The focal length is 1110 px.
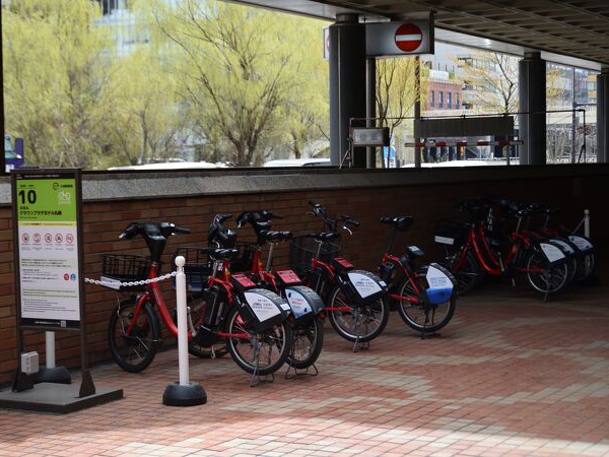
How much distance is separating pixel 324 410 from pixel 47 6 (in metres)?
42.9

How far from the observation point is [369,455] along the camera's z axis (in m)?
6.35

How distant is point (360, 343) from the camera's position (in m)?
10.4

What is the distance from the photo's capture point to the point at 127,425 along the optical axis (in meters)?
7.26

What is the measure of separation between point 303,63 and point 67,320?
145 ft

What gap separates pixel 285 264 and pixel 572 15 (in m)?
14.1

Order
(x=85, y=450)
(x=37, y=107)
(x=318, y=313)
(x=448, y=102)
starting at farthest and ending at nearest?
1. (x=448, y=102)
2. (x=37, y=107)
3. (x=318, y=313)
4. (x=85, y=450)

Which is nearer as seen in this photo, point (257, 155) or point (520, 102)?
point (520, 102)

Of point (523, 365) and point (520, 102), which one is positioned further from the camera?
point (520, 102)

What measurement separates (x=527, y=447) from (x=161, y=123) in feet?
144

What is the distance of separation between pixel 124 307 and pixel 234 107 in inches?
1623

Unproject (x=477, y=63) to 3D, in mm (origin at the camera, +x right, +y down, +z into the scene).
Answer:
(9393, -8953, 60151)

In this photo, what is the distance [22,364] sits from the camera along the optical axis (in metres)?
8.07

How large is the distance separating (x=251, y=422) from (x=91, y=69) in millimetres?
42598

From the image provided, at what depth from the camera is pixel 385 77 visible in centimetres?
4534

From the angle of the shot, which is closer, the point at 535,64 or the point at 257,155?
the point at 535,64

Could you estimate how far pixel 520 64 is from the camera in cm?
3176

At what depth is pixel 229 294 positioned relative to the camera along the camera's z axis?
879 cm

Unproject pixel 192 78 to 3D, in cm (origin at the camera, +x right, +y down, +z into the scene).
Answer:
(-500, -668, 4933)

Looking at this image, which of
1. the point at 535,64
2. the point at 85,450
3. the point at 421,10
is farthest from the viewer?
the point at 535,64

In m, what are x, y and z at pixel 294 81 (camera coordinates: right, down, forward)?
(-0.44, -6.75, 50.90)

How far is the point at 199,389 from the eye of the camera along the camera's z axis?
311 inches

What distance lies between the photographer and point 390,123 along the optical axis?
5226 centimetres
